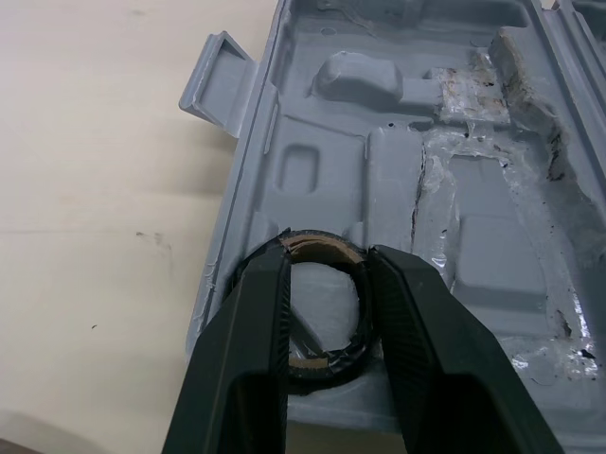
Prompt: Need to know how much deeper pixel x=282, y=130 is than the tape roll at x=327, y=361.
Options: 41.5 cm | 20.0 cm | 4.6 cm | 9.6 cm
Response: 4.6 cm

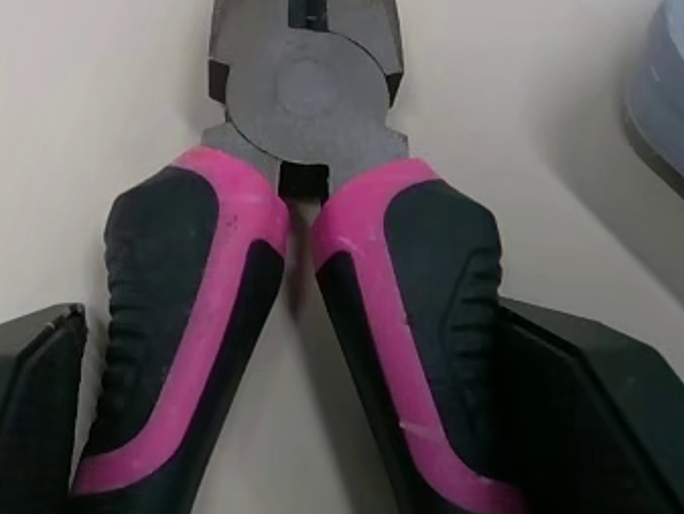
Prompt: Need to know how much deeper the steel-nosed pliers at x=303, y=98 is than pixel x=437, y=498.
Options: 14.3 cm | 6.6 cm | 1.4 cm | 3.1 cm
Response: 3.1 cm

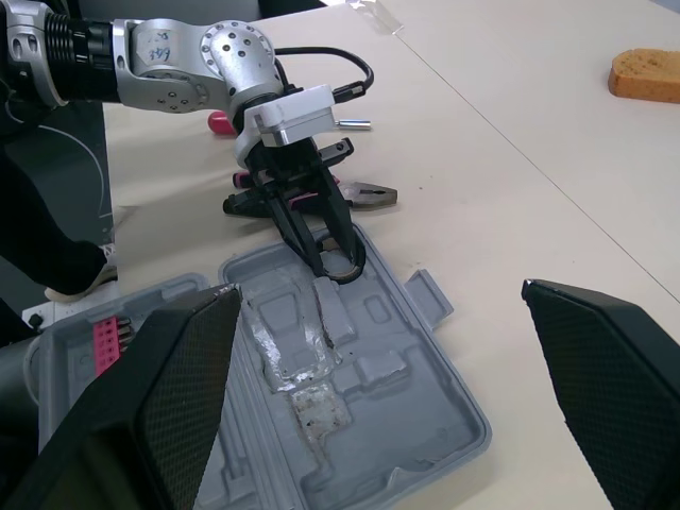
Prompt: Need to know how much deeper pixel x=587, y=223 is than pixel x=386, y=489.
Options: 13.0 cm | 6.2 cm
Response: 13.0 cm

